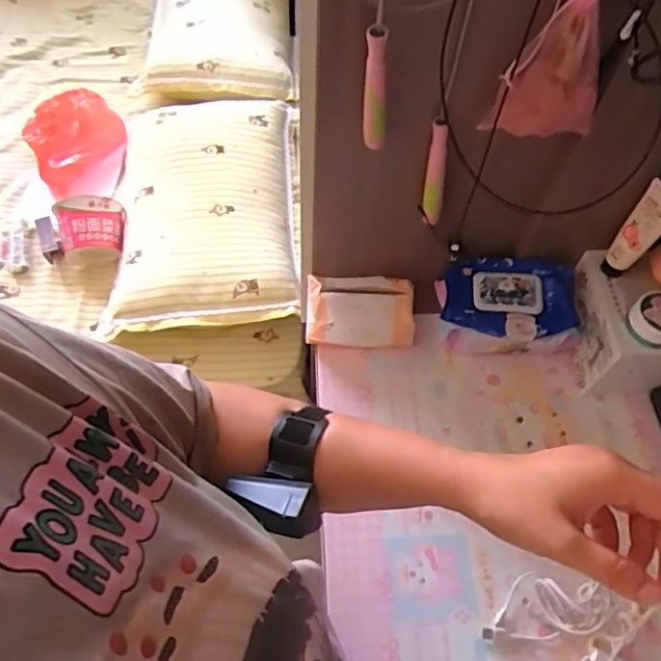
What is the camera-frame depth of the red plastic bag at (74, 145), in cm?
143.6
